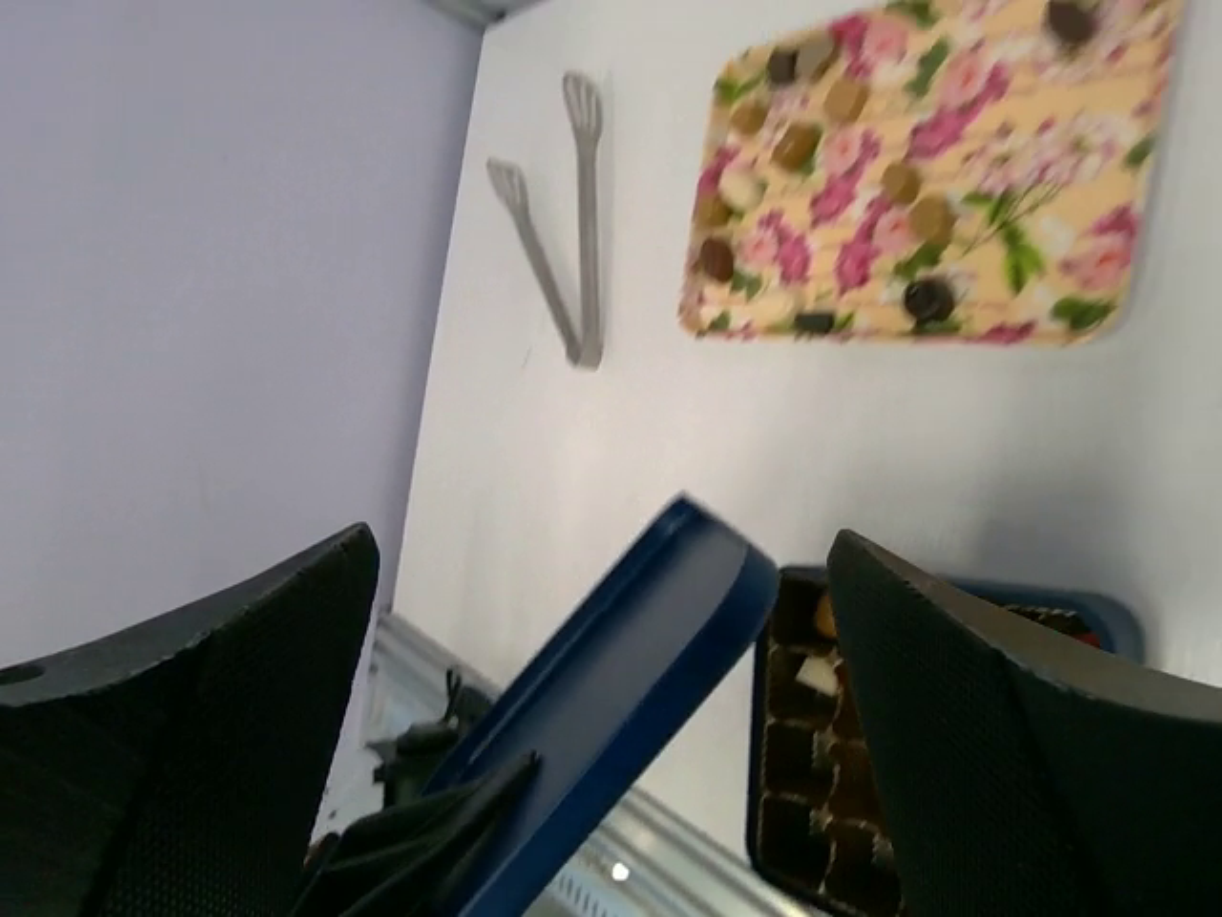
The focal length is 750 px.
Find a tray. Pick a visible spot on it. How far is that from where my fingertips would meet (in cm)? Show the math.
Where the fingertips would meet: at (599, 548), depth: about 14.9 cm
Tray: at (1024, 134), depth: about 40.3 cm
Ahead = object depth - fingertip depth = 40.3 - 14.9 = 25.4 cm
Right of the fingertips: about 22.6 cm
Down from the fingertips: about -19.4 cm
Straight-line distance = sqrt(ahead^2 + right^2 + down^2) = sqrt(25.4^2 + 22.6^2 + (-19.4)^2) = 39.1 cm
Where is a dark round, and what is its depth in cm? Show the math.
Pixel: (927, 297)
Opposite edges: (904, 299), (953, 299)
Size in the image = 953 - 904 = 49 px
True size: about 2.6 cm
Depth = focal length * true size / size in the image = 750 * 2.6 / 49 = 39.8 cm
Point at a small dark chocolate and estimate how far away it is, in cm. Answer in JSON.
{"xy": [783, 65], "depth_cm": 51.9}
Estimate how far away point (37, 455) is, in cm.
67.5
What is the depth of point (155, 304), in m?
0.716
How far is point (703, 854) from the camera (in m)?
0.527
